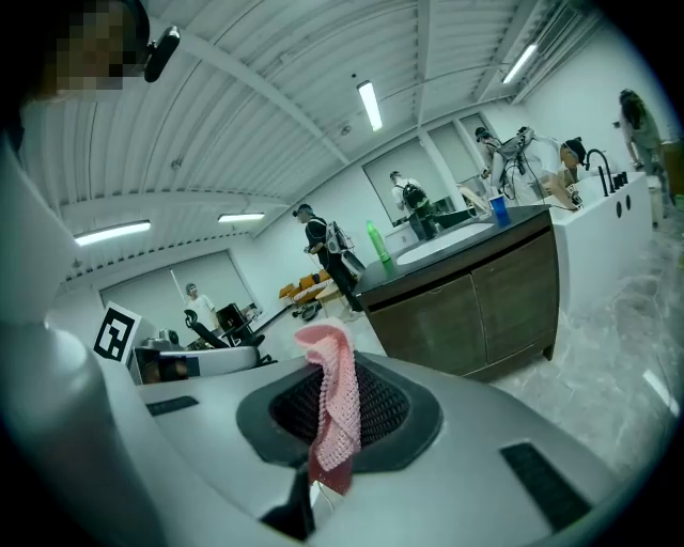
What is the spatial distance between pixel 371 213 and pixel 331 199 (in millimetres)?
1099

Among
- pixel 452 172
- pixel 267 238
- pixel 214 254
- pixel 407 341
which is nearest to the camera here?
pixel 407 341

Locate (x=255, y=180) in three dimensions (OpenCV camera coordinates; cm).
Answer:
(-168.9, -179.2, 265.1)

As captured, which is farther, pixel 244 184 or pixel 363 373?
pixel 244 184

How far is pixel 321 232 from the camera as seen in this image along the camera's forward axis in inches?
78.83

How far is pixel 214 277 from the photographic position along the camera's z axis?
3.596 m

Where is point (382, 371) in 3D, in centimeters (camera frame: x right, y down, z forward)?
(2.0, 5.0, 7.4)

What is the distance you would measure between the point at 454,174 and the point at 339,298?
12.575 ft

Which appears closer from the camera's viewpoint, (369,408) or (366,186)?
(369,408)

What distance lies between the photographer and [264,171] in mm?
2552

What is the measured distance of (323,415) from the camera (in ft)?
0.249

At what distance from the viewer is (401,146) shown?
3.228 meters

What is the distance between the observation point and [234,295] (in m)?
3.977

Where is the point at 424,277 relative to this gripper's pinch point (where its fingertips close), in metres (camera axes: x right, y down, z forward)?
(0.271, -0.038, 0.385)

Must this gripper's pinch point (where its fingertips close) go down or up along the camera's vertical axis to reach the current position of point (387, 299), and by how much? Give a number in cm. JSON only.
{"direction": "down", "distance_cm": 4.2}

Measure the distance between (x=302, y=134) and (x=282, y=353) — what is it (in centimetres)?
345.6

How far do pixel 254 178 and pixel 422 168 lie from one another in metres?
3.705

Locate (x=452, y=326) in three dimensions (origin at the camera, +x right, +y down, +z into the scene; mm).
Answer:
(395, 195, 505)

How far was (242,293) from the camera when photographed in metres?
4.195

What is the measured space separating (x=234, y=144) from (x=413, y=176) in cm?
365.6

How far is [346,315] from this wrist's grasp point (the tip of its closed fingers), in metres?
2.367

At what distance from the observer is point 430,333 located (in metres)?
0.535

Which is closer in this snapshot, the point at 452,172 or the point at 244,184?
the point at 244,184

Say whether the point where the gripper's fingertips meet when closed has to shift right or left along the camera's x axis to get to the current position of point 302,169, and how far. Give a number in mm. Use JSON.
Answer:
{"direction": "left", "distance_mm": 881}

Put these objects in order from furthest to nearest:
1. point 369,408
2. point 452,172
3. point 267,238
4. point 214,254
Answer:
point 267,238 > point 214,254 > point 452,172 > point 369,408

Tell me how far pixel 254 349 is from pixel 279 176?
3.716m

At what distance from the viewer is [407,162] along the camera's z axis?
3.309 meters
